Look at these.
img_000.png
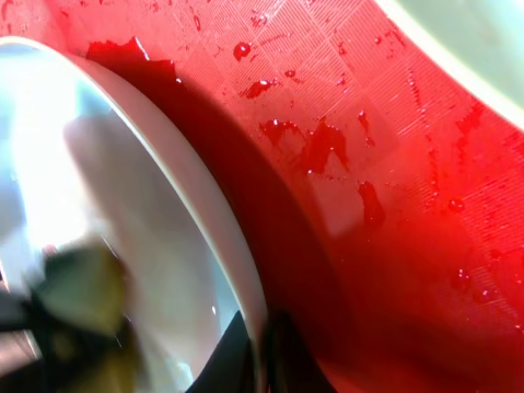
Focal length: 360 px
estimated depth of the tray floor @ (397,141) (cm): 6.5
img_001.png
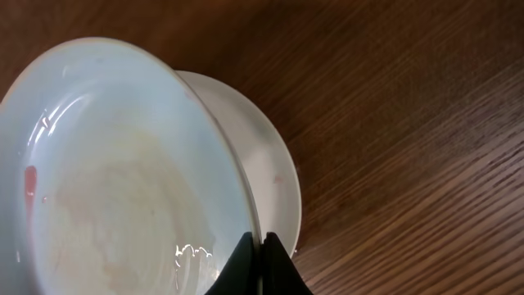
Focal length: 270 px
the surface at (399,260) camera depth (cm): 18.3
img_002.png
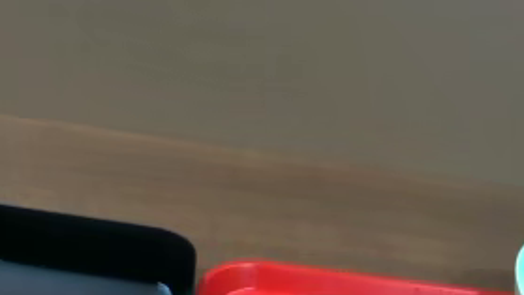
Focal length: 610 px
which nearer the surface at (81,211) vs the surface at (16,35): surface at (81,211)
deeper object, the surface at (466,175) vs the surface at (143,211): surface at (466,175)
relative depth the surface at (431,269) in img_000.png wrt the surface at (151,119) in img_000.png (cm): -2.8
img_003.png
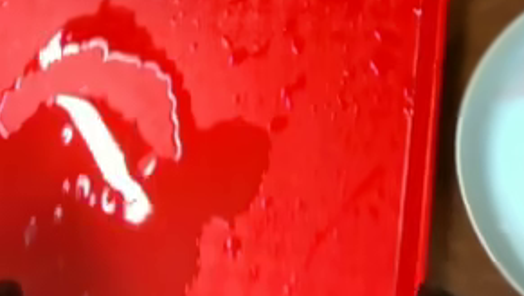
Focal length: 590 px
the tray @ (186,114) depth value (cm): 37.6
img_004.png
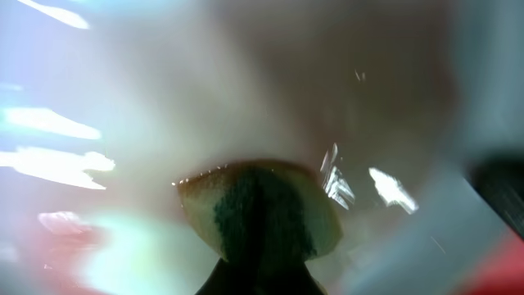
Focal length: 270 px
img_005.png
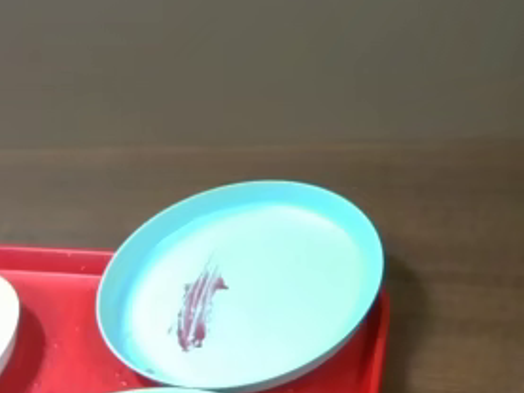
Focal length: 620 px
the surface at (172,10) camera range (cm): 58.5
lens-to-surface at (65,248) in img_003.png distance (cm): 38.5
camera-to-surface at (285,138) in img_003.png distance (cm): 35.8
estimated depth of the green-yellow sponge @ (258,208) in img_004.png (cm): 8.0
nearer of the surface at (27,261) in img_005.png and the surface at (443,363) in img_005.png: surface at (443,363) in img_005.png
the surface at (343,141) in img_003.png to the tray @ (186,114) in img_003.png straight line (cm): 10.1
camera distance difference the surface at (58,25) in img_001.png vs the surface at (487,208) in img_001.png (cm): 4.7
